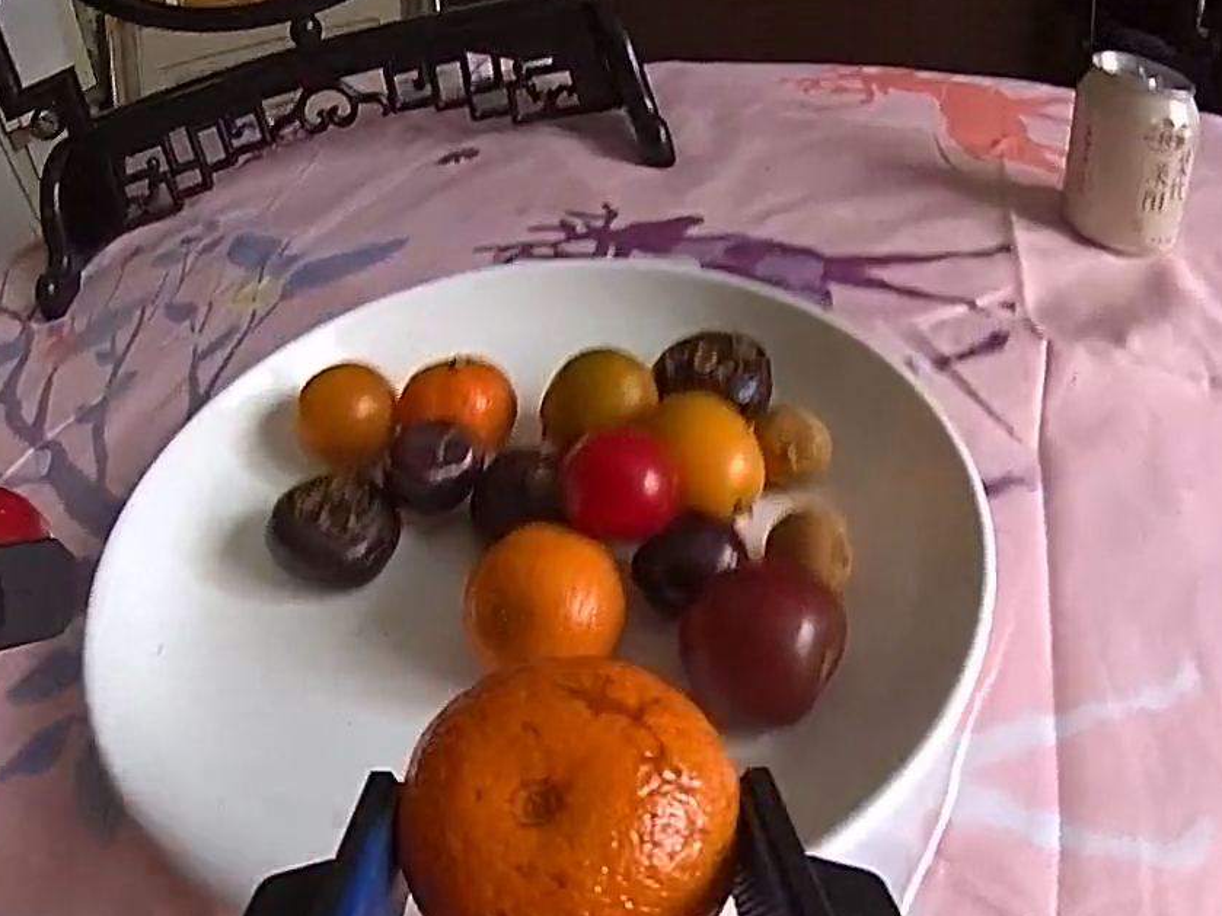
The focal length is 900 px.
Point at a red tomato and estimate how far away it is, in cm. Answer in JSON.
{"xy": [625, 488], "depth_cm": 22.4}
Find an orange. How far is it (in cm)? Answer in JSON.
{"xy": [568, 810], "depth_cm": 10.0}
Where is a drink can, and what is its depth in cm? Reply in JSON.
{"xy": [1135, 112], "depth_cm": 30.9}
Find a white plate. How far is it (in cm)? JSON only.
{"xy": [243, 698], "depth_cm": 24.2}
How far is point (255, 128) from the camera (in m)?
0.486
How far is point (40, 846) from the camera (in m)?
0.222
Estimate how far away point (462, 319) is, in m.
0.323
